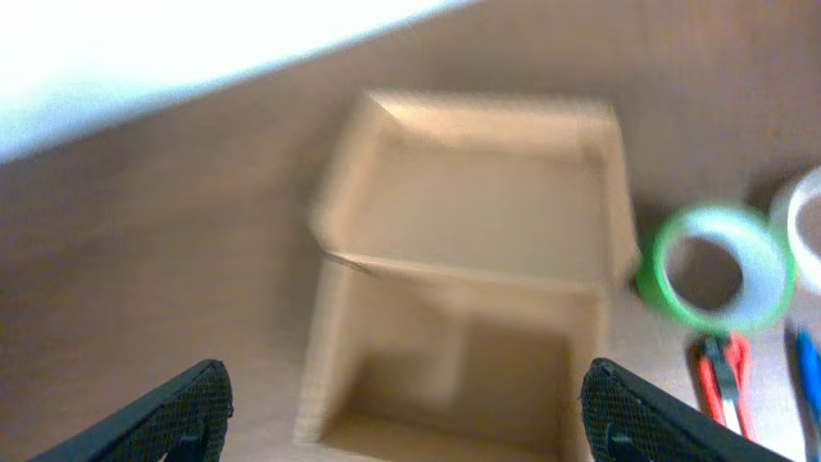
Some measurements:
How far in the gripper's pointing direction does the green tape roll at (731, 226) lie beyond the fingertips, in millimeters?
I'd say 223 mm.
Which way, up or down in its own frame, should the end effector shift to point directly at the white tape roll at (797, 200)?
Shift down.
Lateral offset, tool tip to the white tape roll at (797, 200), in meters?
0.311 m right or so.
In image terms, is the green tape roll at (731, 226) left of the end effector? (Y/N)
N
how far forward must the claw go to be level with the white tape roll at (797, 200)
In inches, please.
Around 9.5 in to go.
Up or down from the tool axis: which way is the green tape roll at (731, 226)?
It's down in the gripper's frame.
